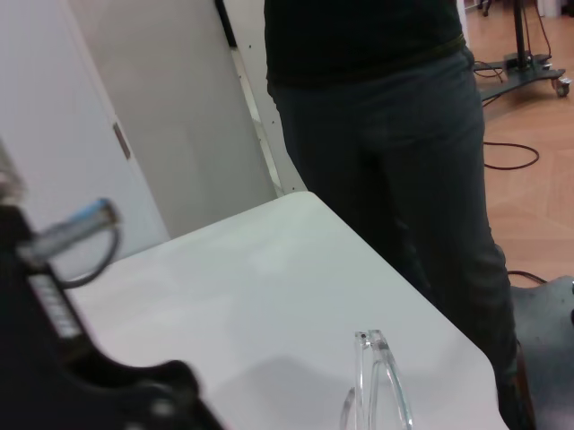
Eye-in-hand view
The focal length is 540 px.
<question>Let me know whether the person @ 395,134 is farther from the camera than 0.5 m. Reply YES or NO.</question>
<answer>YES</answer>
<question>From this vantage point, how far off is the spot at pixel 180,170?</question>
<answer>roughly 165.0 cm</answer>
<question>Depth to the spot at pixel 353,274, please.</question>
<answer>roughly 50.3 cm</answer>
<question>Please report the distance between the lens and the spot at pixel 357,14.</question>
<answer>roughly 76.0 cm</answer>
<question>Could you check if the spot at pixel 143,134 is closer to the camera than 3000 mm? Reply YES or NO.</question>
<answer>YES</answer>
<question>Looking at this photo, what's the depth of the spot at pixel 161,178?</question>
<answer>roughly 163.4 cm</answer>
